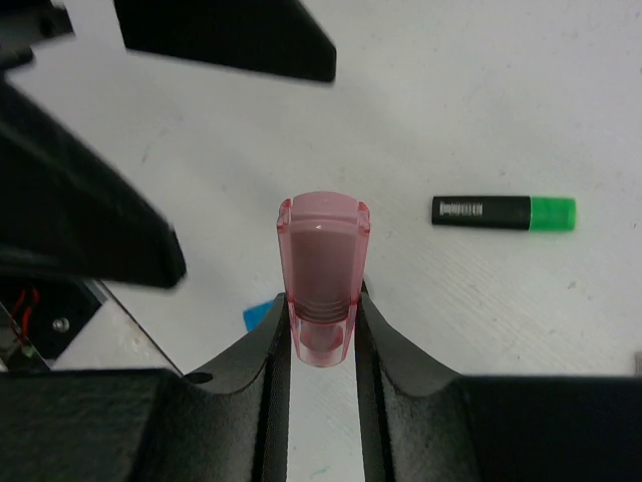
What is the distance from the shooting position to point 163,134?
39.7cm

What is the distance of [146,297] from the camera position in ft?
1.203

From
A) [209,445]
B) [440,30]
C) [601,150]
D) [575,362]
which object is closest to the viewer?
[209,445]

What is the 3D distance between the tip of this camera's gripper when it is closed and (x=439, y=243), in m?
0.197

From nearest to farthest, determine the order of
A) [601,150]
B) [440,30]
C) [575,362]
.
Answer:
[575,362], [601,150], [440,30]

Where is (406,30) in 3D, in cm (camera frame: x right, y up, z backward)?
(7.2, 20.0, -36.2)

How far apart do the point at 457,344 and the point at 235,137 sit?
27.3cm

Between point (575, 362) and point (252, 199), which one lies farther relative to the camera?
point (252, 199)

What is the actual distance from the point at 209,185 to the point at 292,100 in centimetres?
11.2

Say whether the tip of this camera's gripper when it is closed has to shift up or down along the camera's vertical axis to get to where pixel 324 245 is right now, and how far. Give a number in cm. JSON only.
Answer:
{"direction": "up", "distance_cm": 1.8}

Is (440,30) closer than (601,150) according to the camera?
No

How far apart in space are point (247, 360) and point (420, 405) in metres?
0.052

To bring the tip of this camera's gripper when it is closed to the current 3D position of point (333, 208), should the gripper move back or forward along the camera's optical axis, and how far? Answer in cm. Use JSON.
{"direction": "back", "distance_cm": 4.2}

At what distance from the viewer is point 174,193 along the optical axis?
1.252ft

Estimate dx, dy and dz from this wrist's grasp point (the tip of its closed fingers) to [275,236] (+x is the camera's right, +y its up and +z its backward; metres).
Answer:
(-0.046, 0.027, -0.203)

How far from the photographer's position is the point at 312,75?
126 millimetres

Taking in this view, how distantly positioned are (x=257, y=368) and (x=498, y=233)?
0.912ft

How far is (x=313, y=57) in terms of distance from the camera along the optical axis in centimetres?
12.3

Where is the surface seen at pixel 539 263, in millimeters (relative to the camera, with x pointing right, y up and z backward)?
(163, -13, -304)

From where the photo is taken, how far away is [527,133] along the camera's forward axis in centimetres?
32.3

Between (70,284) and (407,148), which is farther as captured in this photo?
(70,284)

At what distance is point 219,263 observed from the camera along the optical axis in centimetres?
35.9

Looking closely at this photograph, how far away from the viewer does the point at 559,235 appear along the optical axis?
304 millimetres

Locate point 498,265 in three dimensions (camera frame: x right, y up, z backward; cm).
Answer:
(13.3, -1.5, -31.0)

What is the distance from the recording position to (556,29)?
334 millimetres

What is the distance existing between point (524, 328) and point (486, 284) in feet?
0.140

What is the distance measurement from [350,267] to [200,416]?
0.073m
